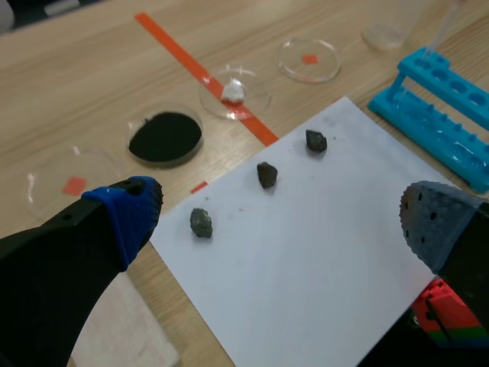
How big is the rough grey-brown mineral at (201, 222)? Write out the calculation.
True size ≈ 2.7 cm
Edge pixels: (201, 209), (201, 237)
Size in the image = 237 - 209 = 28 px
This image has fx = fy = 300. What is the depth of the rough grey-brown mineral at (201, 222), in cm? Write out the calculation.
Depth = focal length × true size / size in the image = 300 × 2.7 / 28 = 28.9 cm
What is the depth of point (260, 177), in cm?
31.5
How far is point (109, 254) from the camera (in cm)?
8.9
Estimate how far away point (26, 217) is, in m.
0.293
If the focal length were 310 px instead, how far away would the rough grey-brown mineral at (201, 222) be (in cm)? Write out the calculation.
Depth = focal length × true size / size in the image = 310 × 2.7 / 28 = 29.9 cm
